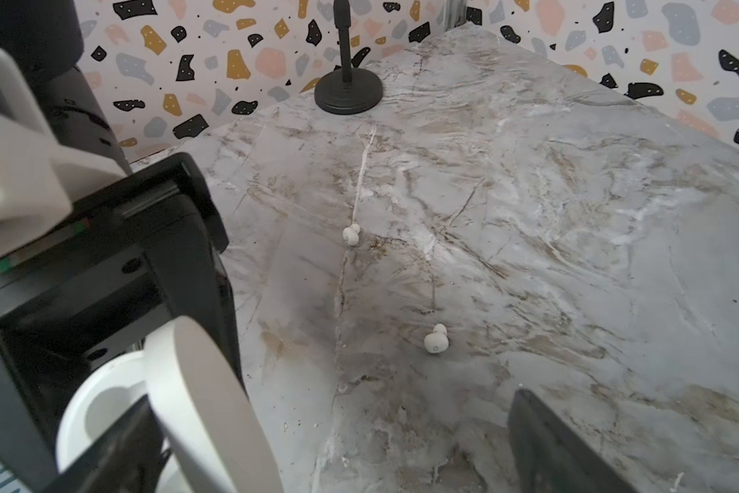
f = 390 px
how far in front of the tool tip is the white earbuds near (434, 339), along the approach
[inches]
About 7.9 in
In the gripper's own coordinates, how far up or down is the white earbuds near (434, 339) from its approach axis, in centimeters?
Down 18.5 cm
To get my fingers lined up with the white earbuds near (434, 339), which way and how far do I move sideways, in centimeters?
Right 8.6 cm
